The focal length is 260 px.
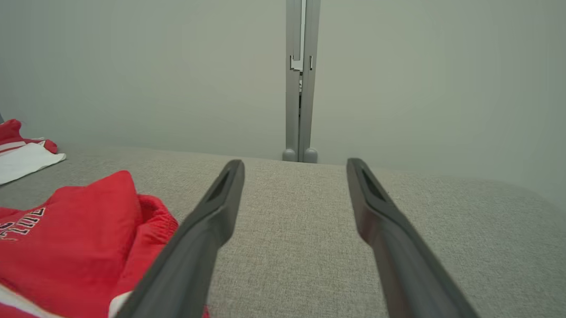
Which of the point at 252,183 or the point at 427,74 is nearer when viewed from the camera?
the point at 252,183

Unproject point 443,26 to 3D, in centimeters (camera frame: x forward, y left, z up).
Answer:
(52.0, -33.7, 27.9)

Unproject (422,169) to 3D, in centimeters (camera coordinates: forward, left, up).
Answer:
(70.3, -38.1, -3.0)

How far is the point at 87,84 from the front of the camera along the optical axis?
2.220 feet

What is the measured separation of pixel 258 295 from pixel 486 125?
0.68 meters

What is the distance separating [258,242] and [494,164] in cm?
70.4

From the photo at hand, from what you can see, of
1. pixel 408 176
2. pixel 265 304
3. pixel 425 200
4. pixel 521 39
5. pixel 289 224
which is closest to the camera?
pixel 265 304

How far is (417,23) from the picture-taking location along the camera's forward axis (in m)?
0.53

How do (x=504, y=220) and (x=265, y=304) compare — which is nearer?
(x=265, y=304)

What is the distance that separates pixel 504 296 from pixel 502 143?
0.56 m

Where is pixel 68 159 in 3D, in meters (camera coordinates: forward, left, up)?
(0.412, 0.344, -0.001)

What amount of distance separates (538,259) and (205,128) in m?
0.68

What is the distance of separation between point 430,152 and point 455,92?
6.50 inches

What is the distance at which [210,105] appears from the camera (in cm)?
67.4

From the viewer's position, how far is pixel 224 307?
21.4 centimetres

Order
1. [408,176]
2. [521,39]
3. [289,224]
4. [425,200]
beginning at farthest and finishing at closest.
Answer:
[521,39], [408,176], [425,200], [289,224]

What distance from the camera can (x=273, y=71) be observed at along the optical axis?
0.62 metres

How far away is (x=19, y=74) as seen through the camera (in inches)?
26.72

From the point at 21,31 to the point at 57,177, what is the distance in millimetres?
561

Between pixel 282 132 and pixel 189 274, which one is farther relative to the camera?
pixel 282 132

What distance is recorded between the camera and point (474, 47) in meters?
0.53

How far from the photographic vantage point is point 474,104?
0.59m

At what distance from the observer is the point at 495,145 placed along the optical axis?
2.090 ft
